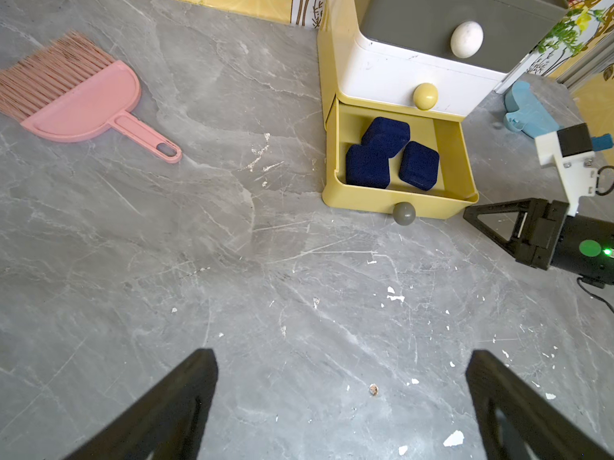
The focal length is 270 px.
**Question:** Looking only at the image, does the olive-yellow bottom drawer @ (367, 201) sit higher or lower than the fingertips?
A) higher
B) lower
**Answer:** A

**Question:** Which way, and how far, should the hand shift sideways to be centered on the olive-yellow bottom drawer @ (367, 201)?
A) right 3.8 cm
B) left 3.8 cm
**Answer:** A

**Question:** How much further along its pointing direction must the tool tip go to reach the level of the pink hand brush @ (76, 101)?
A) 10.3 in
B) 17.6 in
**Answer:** A

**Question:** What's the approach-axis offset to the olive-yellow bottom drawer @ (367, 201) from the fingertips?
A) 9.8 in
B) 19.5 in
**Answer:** A

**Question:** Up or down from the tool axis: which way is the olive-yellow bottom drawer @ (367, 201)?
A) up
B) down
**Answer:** B

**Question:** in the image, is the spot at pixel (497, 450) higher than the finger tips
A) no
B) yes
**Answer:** A

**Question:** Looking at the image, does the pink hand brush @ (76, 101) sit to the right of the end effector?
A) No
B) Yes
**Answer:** A

